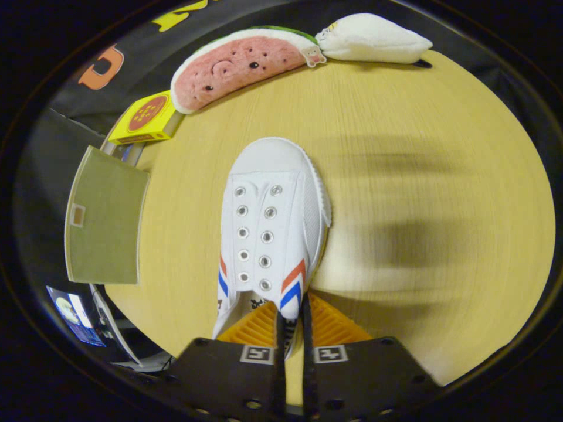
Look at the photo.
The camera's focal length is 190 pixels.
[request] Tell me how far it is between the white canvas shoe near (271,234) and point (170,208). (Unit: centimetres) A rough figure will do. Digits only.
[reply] 21
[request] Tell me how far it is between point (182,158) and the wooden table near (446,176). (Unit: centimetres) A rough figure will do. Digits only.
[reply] 37
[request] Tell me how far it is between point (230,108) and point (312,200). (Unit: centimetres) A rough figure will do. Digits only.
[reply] 27
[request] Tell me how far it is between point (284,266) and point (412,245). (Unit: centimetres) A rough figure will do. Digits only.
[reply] 11
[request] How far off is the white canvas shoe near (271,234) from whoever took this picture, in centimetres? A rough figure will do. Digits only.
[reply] 13
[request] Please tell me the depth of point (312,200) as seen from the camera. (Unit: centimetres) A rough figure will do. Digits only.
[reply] 13
